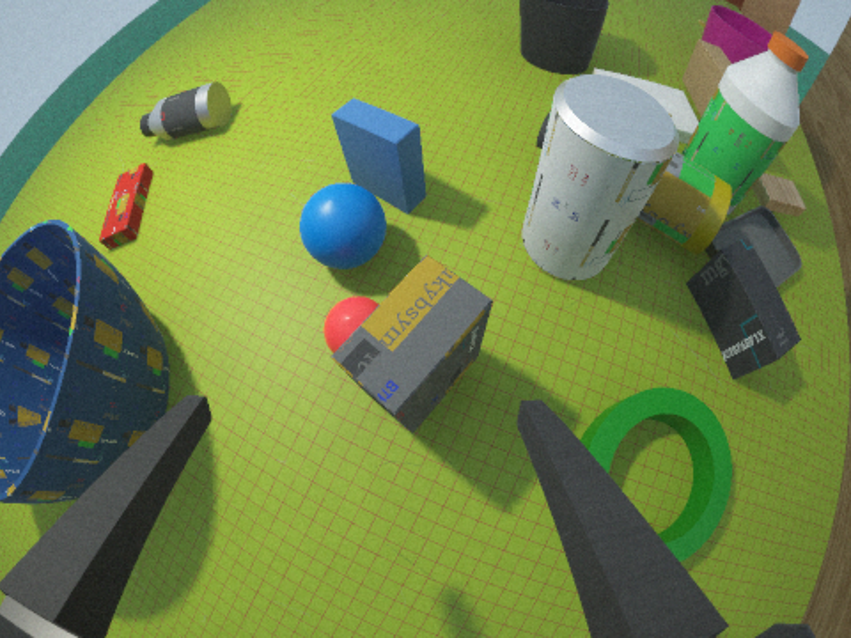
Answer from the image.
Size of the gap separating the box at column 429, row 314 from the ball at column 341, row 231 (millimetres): 53
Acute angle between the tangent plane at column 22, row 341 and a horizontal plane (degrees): 80
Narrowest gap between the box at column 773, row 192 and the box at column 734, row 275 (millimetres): 128
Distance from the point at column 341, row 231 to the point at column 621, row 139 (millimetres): 157
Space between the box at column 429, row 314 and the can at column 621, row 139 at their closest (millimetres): 74
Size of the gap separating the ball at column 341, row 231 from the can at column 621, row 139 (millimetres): 92
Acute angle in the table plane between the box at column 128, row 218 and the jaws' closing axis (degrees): 80
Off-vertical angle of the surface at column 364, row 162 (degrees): 0
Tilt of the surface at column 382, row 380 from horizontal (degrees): 0
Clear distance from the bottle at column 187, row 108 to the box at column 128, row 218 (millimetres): 36
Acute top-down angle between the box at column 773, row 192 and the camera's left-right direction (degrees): 1
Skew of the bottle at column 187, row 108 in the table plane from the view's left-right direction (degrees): 1
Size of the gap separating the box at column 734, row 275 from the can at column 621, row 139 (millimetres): 67
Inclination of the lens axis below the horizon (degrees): 68
